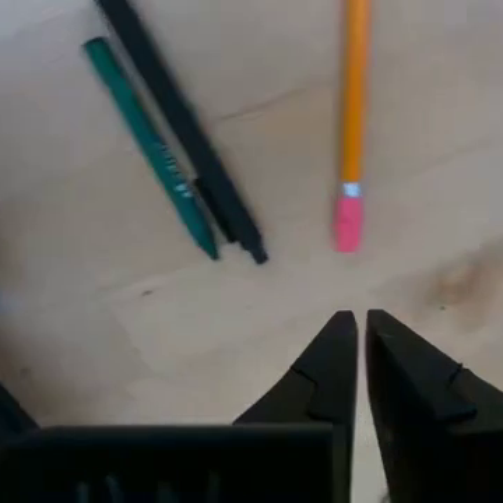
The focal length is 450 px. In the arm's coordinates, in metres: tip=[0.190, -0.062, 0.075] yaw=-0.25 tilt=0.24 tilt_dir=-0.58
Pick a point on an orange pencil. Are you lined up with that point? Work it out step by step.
Orange pencil: pixel (348, 211)
Spot straight below the gripper: (291, 217)
Error right in the picture ≈ 0.022 m
Error up in the picture ≈ 0.003 m
Picture right, in the arm's axes = (cos(yaw), sin(yaw)) = (cos(-0.25), sin(-0.25)) = (0.969, -0.247)
Picture up, in the arm's axes = (-sin(yaw), cos(yaw)) = (0.247, 0.969)
Move = error right × picture right + error up × picture up = 0.022 × (0.969, -0.247) + 0.003 × (0.247, 0.969) = (0.022, -0.003) m
New position = tip + move = (0.190, -0.062) + (0.022, -0.003) = (0.212, -0.065) m
Distance to move = √(0.022² + (-0.003)²) = 0.022 m
Lined up (within 0.02 m)? 0.022 ≥ 0.02, so no
